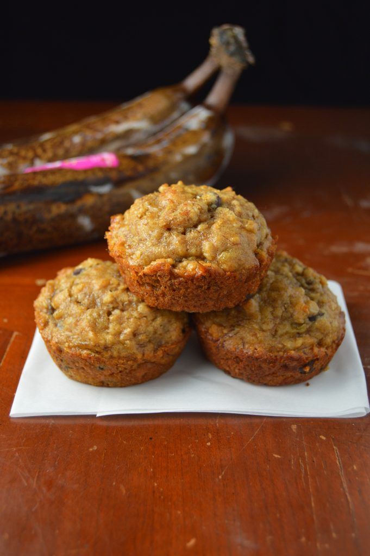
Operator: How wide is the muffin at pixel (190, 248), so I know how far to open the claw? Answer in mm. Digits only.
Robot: 70
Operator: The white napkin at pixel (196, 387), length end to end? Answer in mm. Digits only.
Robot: 156
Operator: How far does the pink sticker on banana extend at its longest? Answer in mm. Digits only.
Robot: 57
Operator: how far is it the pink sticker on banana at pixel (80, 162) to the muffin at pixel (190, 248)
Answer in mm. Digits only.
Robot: 178
